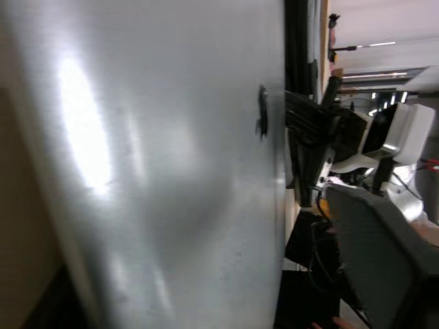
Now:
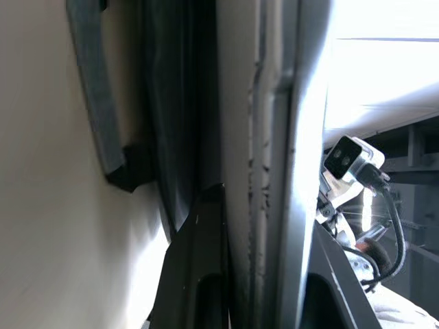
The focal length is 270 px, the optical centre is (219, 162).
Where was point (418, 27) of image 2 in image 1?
out of view
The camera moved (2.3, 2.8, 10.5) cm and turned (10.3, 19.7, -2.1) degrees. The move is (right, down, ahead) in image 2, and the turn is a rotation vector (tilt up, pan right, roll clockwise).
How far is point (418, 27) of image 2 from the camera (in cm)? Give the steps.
Match in image 1: out of view, so can't triangulate
Depth ≈ 82.8 cm
